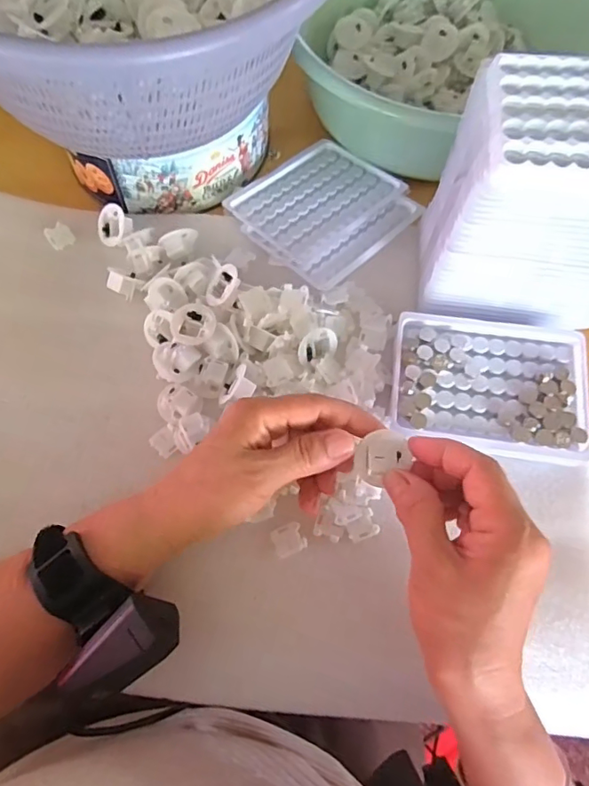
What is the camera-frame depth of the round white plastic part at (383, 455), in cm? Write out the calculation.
Edges: (355, 474), (406, 439)
Actual span across the view ≈ 3.5 cm
Apparent span = √((406 − 355)² + (474 − 439)²) = 62 px
Focal length ≈ 500 px
Depth = focal length × actual span / apparent span = 500 × 3.5 / 62 = 28.2 cm
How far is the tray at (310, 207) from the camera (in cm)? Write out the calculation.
Edges: (271, 258), (379, 169)
Actual span across the view ≈ 11.8 cm
Apparent span = √((379 − 271)² + (258 − 169)²) = 140 px
Depth = focal length × actual span / apparent span = 500 × 11.8 / 140 = 42.1 cm
